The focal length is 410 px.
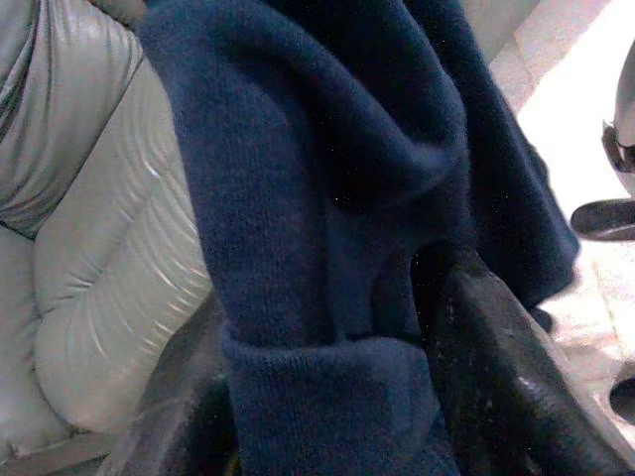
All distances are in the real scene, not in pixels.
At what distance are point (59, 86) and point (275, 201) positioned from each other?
92.6 centimetres

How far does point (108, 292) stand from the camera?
2.097ft

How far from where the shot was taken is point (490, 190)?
3.87 inches

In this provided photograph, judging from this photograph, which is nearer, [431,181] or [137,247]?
[431,181]

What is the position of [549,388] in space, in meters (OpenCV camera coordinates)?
(0.031, 0.020, 0.054)

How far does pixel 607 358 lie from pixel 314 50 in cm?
73.5

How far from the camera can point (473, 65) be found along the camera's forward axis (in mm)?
83

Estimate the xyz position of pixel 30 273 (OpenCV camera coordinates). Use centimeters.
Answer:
(-60.2, 7.3, 82.8)

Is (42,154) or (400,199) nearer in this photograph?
(400,199)

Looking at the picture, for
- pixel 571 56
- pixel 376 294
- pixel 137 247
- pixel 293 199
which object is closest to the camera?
pixel 293 199

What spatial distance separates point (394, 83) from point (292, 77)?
0.02 m

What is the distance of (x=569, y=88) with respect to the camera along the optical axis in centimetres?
73.1

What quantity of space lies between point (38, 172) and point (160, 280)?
0.45 metres

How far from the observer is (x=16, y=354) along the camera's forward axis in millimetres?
684

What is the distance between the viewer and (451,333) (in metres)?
0.07

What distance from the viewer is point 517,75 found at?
786 mm

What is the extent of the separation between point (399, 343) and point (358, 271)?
0.01 meters

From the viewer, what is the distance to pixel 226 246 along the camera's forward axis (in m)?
0.06

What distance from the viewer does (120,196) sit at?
2.272 ft

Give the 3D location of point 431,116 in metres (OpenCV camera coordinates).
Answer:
(0.020, -0.022, 0.073)

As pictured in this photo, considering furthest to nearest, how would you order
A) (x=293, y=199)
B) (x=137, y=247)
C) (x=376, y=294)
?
1. (x=137, y=247)
2. (x=376, y=294)
3. (x=293, y=199)

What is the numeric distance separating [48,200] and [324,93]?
975mm

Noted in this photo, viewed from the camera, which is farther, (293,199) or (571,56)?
(571,56)
